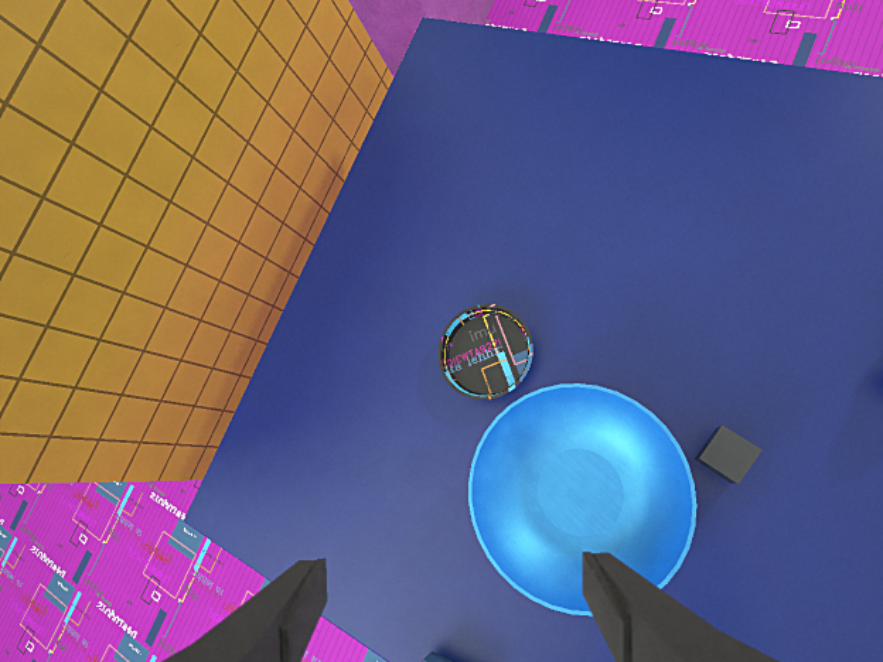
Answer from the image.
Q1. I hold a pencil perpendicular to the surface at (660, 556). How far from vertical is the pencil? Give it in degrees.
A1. Roughly 56 deg

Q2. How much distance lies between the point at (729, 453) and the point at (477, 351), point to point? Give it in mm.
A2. Roughly 239mm

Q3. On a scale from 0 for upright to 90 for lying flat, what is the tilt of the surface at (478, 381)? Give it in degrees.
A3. Roughly 90 deg

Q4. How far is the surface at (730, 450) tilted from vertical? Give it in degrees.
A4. Roughly 90 deg

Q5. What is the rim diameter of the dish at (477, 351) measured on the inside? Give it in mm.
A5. Roughly 90mm

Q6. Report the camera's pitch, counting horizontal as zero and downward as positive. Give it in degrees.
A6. Roughly 66 deg

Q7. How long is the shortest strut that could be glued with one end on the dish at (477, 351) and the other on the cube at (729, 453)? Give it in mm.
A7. Roughly 161mm

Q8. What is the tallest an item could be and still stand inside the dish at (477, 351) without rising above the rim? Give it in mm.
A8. Roughly 13mm

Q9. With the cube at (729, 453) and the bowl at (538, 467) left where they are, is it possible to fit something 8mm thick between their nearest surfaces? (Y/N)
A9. Y

